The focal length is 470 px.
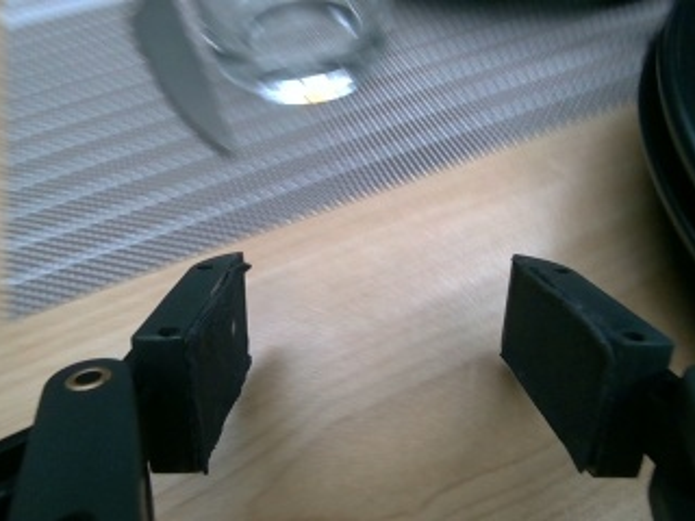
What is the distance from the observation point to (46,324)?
0.384 ft

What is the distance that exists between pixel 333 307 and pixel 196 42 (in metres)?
0.128

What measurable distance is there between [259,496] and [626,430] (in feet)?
0.223

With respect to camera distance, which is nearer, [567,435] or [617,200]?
[567,435]

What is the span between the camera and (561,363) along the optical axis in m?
0.076

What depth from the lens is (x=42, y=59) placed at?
179 millimetres

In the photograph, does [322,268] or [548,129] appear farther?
[548,129]

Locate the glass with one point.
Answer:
[289,42]

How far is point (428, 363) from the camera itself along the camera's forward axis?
0.359 ft

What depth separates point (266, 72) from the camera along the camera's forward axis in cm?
16.9

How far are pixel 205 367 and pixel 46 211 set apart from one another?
100 millimetres

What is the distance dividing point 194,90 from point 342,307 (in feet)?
0.328

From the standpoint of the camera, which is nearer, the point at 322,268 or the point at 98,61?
the point at 322,268

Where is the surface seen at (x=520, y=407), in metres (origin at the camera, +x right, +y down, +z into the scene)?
(0.037, 0.032, 0.103)

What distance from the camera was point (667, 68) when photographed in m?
0.106

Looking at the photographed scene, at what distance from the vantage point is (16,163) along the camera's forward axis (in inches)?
5.85

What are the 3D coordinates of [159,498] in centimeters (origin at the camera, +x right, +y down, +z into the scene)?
(-3.9, 4.9, 9.5)

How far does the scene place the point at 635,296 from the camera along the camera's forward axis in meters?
0.118
